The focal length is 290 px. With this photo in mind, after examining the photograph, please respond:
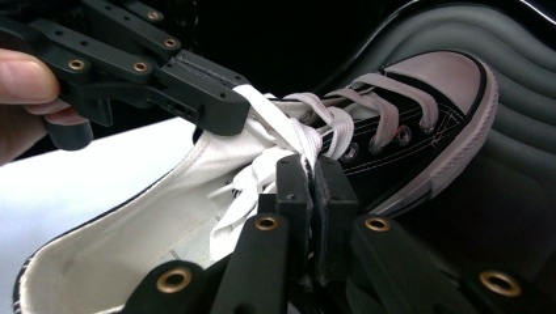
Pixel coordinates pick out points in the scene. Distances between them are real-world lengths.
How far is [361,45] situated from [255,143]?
0.18 metres

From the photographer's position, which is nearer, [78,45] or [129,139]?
[78,45]

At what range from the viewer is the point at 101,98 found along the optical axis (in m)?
0.12

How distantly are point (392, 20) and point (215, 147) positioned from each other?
215 millimetres

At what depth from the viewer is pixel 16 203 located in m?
0.34

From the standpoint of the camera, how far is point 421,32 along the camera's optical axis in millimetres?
251

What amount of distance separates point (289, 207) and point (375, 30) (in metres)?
0.24

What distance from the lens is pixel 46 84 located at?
4.36 inches

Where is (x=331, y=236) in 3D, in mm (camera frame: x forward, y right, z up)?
(74, 14, -21)

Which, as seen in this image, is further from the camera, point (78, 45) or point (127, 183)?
point (127, 183)

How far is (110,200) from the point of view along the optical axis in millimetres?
340

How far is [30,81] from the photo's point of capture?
0.354 feet

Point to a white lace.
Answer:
(308, 145)

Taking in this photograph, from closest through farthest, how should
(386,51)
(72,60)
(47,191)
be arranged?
1. (72,60)
2. (386,51)
3. (47,191)

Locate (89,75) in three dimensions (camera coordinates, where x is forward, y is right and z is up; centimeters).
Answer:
(11.5, -7.6, 3.3)

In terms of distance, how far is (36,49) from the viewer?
110 mm

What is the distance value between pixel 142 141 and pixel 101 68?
33.4 centimetres

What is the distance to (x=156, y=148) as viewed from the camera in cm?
41.6
